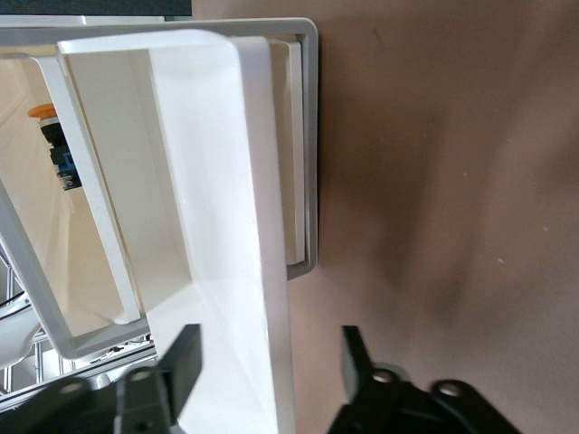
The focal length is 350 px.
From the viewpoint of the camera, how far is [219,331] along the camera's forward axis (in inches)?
12.01

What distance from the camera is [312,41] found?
325 millimetres

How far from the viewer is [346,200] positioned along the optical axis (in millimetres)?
357

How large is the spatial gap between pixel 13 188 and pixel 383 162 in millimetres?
303

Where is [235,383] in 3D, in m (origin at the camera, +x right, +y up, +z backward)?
(-0.043, -0.123, -0.264)

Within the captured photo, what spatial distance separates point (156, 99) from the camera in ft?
1.037

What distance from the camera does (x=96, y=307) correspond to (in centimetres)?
35.5

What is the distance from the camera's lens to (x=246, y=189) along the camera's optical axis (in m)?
0.141

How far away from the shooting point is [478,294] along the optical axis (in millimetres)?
240

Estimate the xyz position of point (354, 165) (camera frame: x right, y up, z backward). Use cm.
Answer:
(5.8, 5.3, -33.0)

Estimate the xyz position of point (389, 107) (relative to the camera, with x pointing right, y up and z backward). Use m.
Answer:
(0.076, 0.089, -0.272)

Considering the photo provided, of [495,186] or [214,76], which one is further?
[495,186]

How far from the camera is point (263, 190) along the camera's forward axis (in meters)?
0.133

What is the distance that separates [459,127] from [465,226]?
66 millimetres

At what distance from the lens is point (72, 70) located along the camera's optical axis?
0.888 ft

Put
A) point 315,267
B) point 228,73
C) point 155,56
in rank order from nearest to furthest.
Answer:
point 228,73
point 155,56
point 315,267

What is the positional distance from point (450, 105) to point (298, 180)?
19.2 cm

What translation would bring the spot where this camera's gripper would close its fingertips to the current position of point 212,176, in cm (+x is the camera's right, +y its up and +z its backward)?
(-3.6, 8.8, -4.0)

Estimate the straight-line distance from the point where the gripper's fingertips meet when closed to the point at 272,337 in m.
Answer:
0.011

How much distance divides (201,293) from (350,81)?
245 mm

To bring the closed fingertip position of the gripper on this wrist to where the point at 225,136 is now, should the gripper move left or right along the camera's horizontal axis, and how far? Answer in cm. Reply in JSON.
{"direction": "left", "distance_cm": 1.9}

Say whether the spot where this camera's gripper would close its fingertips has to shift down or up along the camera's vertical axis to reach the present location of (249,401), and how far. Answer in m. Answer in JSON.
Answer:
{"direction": "down", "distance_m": 0.067}

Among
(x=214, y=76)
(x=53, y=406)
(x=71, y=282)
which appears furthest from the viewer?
(x=71, y=282)

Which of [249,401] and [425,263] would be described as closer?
[249,401]

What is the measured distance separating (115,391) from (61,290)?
0.925 ft

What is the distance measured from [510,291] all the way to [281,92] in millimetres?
271

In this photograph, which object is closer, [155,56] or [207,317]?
[155,56]
